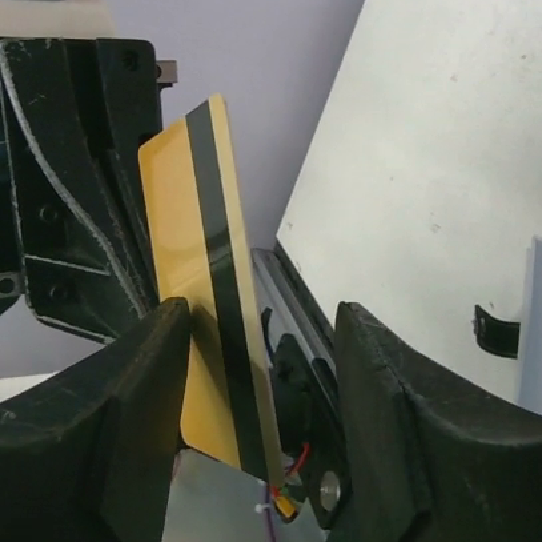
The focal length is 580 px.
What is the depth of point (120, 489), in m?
0.08
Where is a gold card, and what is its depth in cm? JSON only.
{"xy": [196, 224], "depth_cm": 14.0}
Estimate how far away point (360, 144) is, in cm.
57.4
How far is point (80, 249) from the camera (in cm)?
20.8
